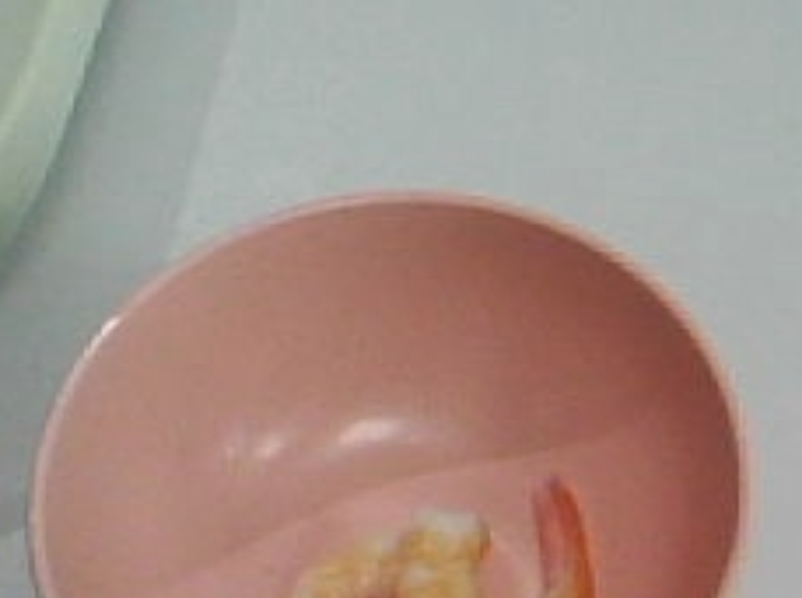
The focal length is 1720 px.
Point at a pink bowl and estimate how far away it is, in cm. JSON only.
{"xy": [358, 365], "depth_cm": 37.2}
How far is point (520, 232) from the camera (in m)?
0.355
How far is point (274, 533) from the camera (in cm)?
36.8
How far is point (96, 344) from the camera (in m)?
0.336
